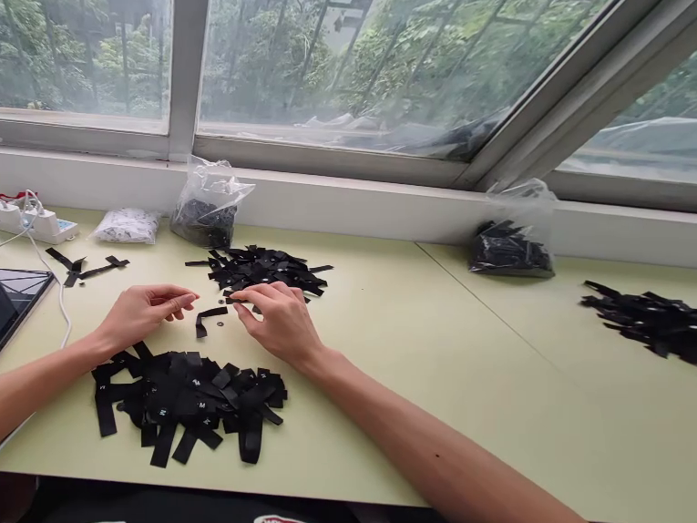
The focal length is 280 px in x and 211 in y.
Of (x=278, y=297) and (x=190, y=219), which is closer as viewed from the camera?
(x=278, y=297)

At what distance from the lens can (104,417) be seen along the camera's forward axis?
213 mm

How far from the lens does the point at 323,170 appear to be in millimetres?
741

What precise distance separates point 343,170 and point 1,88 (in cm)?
476.0

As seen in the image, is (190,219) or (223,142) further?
(223,142)

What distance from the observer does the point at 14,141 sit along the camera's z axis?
0.363 metres

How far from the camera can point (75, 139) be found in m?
0.419

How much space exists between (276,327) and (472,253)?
583 mm

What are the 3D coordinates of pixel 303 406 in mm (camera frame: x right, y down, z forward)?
(-44, 210, 331)

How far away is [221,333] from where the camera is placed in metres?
0.366

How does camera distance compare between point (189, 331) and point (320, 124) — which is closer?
point (189, 331)

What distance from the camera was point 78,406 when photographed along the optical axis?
0.671ft

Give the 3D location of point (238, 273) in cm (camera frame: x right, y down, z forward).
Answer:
(-17.1, 2.8, 47.2)

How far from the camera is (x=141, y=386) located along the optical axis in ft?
0.826

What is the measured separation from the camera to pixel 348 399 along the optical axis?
1.101 feet

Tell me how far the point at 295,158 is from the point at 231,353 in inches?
23.05

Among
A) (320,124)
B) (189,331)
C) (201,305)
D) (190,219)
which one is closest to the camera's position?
(189,331)

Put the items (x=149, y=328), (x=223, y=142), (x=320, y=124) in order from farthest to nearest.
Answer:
(x=320, y=124), (x=223, y=142), (x=149, y=328)

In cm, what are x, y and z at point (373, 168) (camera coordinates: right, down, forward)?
(5.3, -28.8, 77.9)

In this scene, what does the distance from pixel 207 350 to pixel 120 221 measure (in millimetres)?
360

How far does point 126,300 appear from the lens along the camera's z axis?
0.846ft

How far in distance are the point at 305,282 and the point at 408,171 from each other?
0.480 meters

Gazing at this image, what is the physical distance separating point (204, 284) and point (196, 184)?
219mm
